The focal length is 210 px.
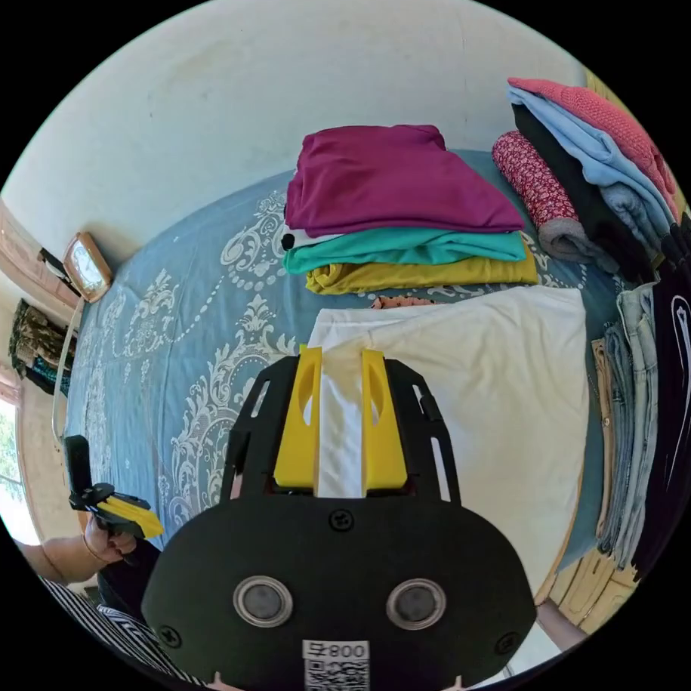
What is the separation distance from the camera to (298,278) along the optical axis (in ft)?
1.191

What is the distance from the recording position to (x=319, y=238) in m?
0.250

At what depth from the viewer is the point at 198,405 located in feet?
1.025

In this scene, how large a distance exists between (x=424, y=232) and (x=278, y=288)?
25.5 centimetres

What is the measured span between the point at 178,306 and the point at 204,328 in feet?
0.493

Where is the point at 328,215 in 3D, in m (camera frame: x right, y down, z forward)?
(-0.020, -0.153, 0.225)

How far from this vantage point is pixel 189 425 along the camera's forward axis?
303 millimetres

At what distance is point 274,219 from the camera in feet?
1.503

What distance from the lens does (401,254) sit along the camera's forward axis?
281mm

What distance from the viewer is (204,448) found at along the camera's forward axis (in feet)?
0.925

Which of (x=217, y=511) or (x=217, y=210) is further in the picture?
(x=217, y=210)

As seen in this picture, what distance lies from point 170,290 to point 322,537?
2.191 ft

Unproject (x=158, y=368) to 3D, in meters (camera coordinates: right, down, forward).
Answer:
(-0.426, 0.047, 0.370)

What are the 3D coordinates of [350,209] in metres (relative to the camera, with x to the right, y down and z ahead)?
(0.007, -0.161, 0.224)

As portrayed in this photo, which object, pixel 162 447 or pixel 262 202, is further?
pixel 262 202

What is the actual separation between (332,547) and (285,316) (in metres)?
0.330

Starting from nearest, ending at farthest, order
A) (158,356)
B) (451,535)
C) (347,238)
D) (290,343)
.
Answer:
1. (451,535)
2. (347,238)
3. (290,343)
4. (158,356)

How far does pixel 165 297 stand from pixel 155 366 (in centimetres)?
20.6

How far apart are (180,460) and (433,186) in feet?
1.938

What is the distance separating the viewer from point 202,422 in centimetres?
29.9

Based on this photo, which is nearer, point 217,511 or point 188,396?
point 217,511

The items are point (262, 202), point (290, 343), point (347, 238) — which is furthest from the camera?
point (262, 202)

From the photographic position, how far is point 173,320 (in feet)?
1.352
